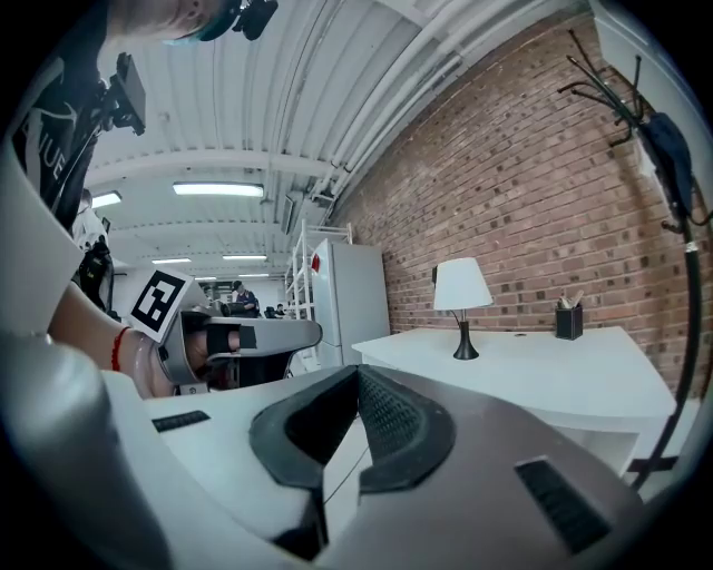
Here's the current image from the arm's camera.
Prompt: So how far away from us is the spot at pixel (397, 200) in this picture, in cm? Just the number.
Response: 143.6

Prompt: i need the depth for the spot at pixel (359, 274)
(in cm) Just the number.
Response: 141.5

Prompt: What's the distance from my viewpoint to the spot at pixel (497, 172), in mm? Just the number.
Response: 675

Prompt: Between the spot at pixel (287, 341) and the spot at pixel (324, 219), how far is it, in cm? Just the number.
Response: 304.1

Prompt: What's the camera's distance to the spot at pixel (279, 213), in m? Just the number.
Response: 3.085

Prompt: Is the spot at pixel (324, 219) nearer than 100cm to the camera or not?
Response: No.

